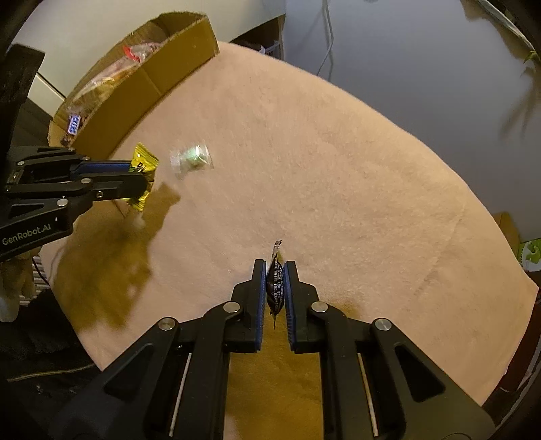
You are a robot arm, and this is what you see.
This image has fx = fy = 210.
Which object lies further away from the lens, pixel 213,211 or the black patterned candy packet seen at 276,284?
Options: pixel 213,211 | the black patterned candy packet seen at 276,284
pixel 213,211
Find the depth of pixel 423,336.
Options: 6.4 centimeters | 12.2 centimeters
12.2 centimeters
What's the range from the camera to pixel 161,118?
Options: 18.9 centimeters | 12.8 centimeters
18.9 centimeters
